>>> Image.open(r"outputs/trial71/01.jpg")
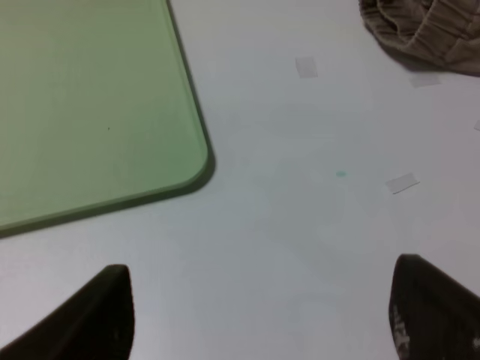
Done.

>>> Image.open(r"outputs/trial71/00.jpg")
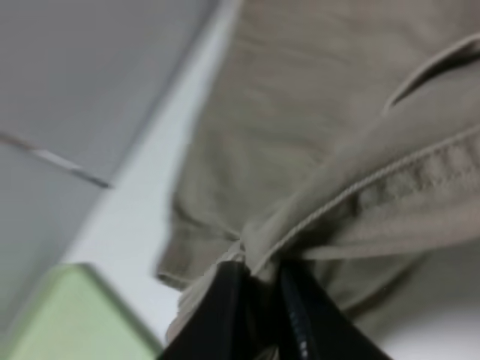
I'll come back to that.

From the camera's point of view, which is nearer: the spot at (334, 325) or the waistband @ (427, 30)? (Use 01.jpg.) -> spot at (334, 325)
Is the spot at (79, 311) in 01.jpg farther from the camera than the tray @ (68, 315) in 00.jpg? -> no
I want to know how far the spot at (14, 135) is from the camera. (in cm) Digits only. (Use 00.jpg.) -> 37.8
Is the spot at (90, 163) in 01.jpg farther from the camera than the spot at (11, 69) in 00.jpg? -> yes
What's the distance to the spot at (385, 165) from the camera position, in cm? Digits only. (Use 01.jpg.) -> 41.5
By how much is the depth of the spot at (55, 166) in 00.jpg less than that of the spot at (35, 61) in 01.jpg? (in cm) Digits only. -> 6.6
